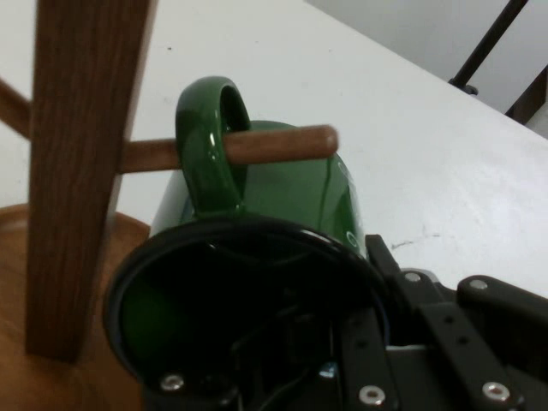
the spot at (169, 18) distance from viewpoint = 45.3 cm
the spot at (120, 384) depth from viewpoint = 23.1 cm
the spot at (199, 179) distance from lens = 14.0 cm
